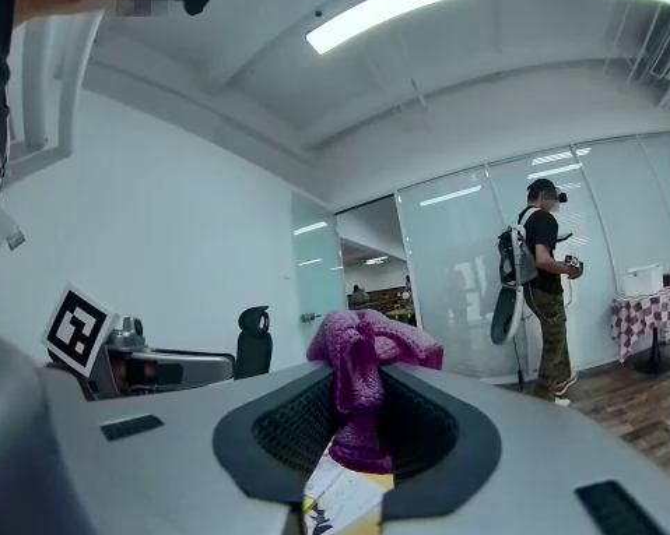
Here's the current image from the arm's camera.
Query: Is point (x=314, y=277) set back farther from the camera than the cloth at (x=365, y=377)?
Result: Yes
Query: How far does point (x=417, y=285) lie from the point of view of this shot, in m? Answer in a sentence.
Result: The distance between the lens and point (x=417, y=285) is 2.166 meters.
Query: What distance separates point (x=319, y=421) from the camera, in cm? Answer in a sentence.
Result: From where the picture was taken, point (x=319, y=421) is about 8.3 centimeters away.
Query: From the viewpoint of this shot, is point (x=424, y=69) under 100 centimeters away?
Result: No
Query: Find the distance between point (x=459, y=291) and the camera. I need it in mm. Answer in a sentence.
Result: Looking through the camera, point (x=459, y=291) is about 1911 millimeters away.
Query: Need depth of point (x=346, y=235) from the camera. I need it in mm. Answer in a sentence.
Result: Relative to the camera, point (x=346, y=235) sits at a depth of 2937 millimeters.
